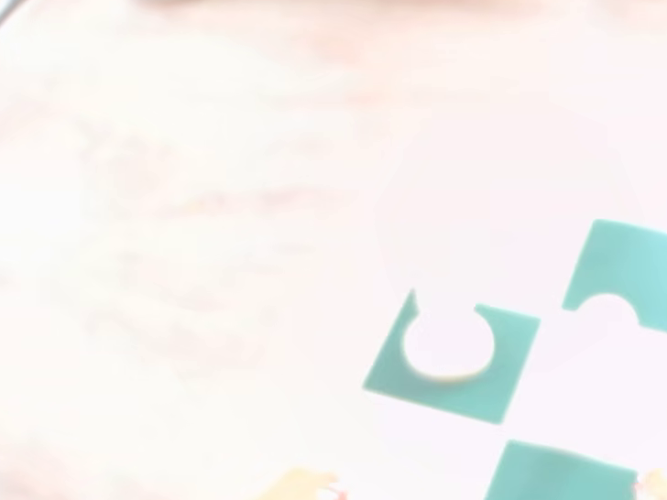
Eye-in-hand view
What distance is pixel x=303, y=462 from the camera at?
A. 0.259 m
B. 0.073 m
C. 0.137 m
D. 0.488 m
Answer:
A
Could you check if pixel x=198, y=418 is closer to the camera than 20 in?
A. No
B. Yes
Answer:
B
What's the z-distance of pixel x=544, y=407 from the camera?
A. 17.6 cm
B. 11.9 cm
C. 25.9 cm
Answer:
C
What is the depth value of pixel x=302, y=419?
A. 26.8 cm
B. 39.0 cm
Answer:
A
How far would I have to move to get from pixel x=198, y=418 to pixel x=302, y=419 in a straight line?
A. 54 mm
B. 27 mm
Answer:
B
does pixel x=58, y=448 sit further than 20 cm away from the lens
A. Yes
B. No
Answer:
A
